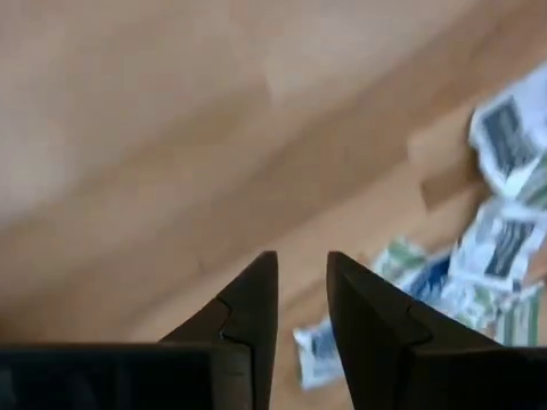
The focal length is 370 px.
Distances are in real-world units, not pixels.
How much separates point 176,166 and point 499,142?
0.158 m

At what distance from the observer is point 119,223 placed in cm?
15.3

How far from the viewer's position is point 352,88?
0.159 m

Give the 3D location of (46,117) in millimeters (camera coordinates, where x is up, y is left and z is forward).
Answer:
(32, 83, 132)

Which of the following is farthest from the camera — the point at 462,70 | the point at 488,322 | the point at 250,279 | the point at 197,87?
the point at 488,322

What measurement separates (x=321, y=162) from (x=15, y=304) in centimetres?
14.6

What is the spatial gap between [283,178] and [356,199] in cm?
3.9

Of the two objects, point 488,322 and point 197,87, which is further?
point 488,322

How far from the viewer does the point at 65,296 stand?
158 millimetres

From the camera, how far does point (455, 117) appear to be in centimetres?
17.7

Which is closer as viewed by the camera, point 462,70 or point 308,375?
point 462,70

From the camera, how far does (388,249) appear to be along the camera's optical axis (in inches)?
7.68

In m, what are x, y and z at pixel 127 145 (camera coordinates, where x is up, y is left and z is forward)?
(0.023, 0.057, 0.143)

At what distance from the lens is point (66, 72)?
12.9cm

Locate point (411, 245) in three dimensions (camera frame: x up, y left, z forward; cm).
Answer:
(-2.2, -7.4, 19.8)

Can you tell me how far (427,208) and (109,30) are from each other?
16.4 centimetres

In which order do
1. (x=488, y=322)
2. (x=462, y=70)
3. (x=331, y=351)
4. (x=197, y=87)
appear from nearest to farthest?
(x=197, y=87)
(x=462, y=70)
(x=331, y=351)
(x=488, y=322)

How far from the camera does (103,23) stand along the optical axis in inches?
4.98

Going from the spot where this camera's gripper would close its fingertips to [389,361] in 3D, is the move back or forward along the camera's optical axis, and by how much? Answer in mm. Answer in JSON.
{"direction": "back", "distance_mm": 47}

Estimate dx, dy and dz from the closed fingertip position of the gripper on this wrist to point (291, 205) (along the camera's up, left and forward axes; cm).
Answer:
(2.0, 0.0, 6.2)

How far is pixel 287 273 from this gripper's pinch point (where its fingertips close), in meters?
0.076

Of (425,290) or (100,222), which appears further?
(425,290)

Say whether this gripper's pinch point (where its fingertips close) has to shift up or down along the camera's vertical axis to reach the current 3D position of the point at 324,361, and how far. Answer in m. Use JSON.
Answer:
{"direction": "down", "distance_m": 0.070}

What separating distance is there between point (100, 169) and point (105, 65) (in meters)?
0.039

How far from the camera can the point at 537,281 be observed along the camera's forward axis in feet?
0.766

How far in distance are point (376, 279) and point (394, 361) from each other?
0.084 feet

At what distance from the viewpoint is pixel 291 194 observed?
0.169 metres
